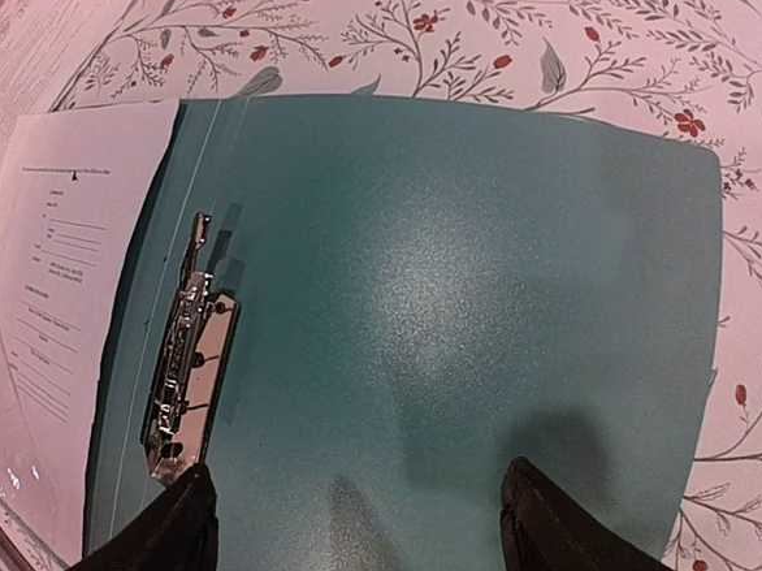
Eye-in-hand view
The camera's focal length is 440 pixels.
**Question:** With columns numbered from the left edge, is the column shift that would bring the clip at (185, 364) to the centre negative or positive?
**Answer:** positive

**Question:** Where would you grab the clip at (185, 364), its left or right side, to pull it in toward the middle of the image?
**Answer:** right

